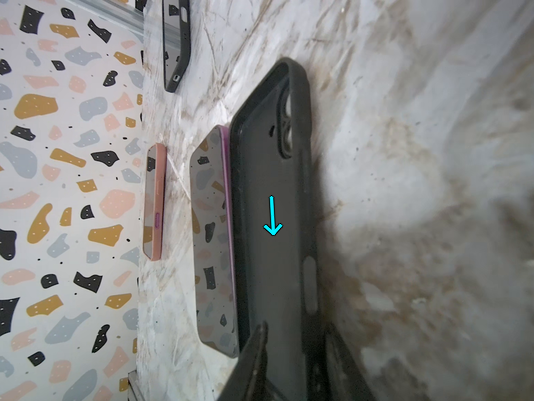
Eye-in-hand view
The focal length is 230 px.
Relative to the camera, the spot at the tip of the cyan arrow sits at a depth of 12.0 cm.
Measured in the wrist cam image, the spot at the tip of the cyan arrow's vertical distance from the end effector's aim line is 2.1 cm up.
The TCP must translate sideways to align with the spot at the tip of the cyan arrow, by 1.0 cm to the left.
